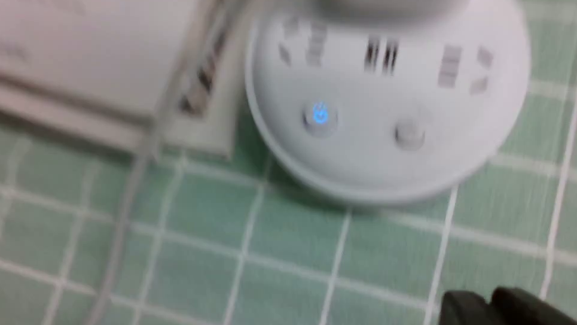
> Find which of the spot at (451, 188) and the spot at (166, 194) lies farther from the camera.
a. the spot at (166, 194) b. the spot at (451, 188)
a
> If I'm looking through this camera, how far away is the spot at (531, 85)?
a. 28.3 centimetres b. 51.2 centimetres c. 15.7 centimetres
a
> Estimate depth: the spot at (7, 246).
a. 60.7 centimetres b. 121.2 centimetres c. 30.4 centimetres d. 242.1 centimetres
c
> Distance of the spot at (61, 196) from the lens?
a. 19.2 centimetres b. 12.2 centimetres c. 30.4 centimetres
c
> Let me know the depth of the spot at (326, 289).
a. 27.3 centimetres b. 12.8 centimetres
a
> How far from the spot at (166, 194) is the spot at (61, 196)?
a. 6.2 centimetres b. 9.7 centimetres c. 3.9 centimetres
a
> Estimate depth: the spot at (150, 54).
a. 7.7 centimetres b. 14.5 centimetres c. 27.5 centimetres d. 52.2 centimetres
c
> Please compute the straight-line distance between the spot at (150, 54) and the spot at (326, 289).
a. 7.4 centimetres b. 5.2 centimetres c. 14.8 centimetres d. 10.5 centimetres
c
